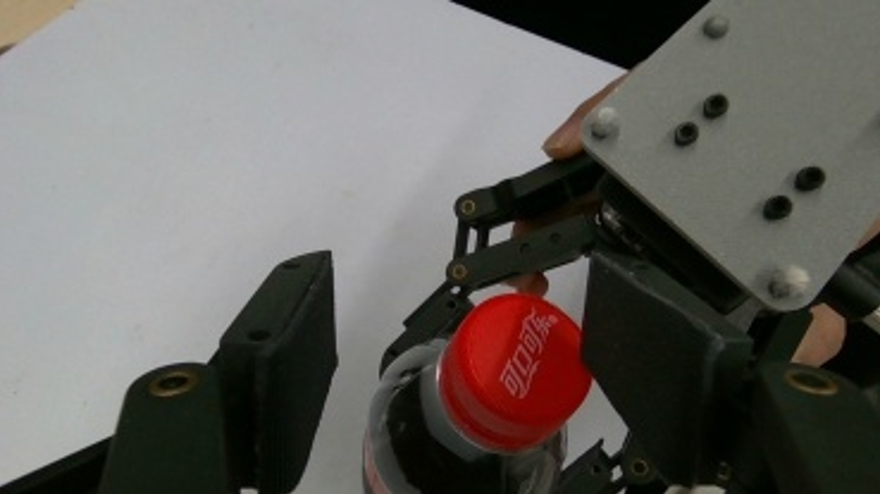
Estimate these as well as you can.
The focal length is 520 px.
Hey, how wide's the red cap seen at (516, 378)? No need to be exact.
approximately 38 millimeters
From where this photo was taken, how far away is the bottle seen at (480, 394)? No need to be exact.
approximately 116 millimeters
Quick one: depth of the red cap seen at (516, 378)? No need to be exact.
approximately 118 millimeters
